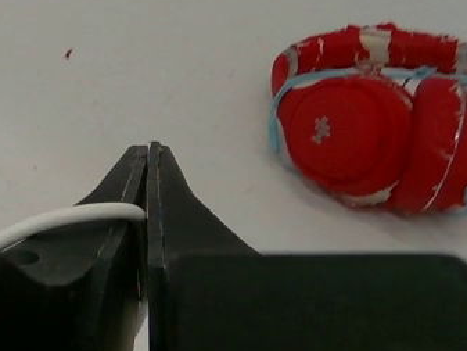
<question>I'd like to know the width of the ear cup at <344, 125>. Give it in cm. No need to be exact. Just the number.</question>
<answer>8</answer>
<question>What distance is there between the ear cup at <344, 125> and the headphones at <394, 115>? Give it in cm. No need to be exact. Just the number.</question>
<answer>3</answer>
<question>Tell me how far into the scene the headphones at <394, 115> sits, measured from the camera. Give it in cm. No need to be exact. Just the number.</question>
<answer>32</answer>
